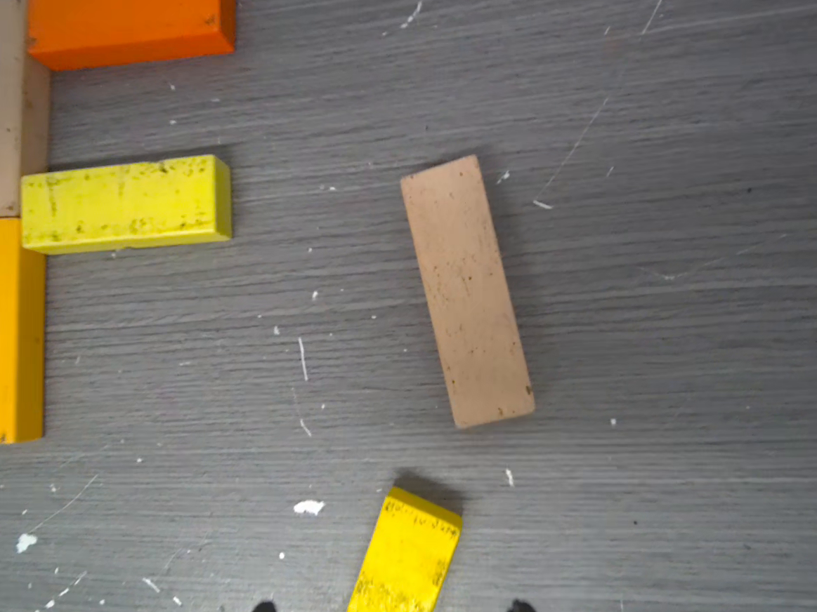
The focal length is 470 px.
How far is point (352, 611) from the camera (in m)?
0.177
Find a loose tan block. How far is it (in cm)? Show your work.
Location: (466, 293)
Edge pixels: (437, 165), (497, 421)
Span in the image = sqrt((497 - 437)^2 + (421 - 165)^2) = 263 px
Actual span ≈ 9.0 cm
Distance = focal length * actual span / span in the image = 470 * 9.0 / 263 = 16.1 cm
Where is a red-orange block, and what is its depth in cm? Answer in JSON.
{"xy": [131, 11], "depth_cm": 19.8}
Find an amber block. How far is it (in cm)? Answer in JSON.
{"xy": [0, 333], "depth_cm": 20.7}
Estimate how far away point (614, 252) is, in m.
0.176
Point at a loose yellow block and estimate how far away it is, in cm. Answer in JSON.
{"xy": [413, 551], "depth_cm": 17.4}
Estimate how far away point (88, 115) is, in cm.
21.8
